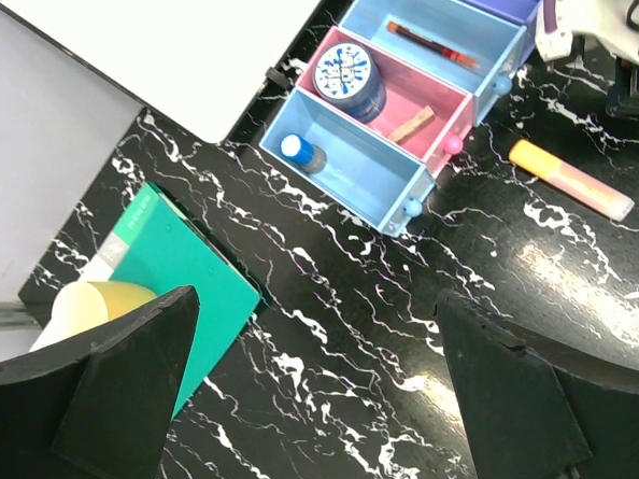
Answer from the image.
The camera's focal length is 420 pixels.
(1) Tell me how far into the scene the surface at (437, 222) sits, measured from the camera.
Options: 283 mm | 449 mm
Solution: 449 mm
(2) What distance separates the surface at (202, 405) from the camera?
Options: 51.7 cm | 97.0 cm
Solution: 51.7 cm
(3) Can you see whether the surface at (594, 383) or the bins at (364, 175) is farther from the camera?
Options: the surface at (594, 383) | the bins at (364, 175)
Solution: the bins at (364, 175)
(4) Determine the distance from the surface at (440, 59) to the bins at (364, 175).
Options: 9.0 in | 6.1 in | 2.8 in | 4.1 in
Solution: 6.1 in
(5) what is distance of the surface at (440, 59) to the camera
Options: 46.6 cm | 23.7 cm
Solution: 46.6 cm
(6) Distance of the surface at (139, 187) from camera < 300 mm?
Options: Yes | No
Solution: No
